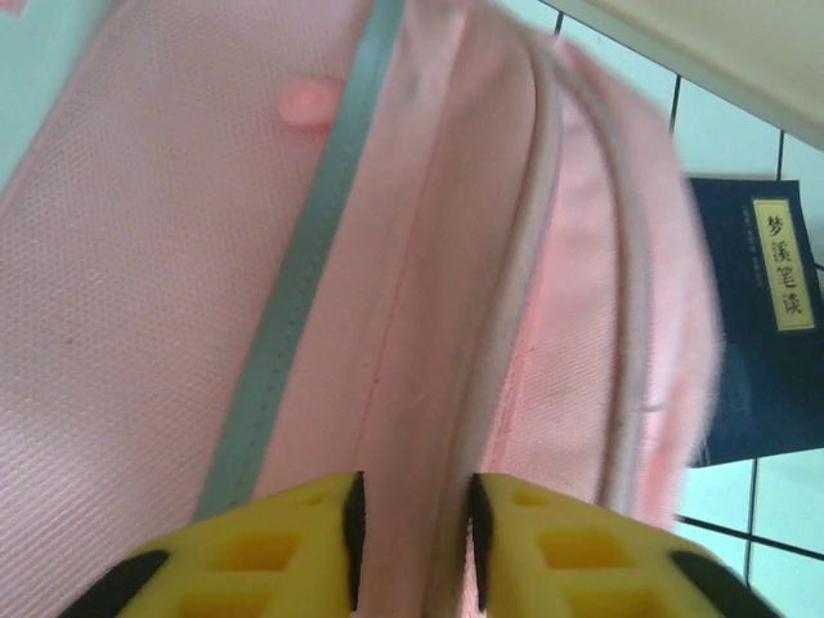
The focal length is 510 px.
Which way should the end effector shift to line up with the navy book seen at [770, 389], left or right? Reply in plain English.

With the gripper as reference, the navy book seen at [770, 389] sits to the right.

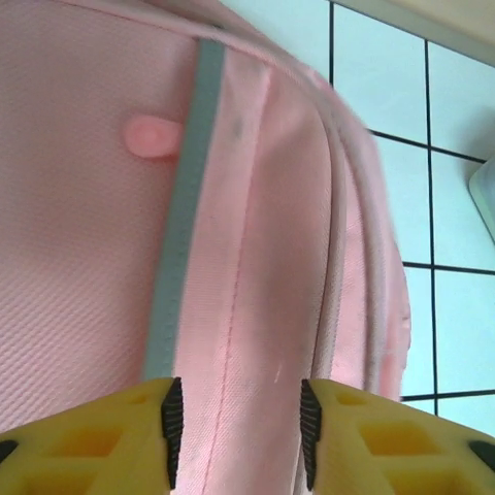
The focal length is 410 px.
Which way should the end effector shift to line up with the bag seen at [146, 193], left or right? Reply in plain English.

With the gripper as reference, the bag seen at [146, 193] sits to the left.

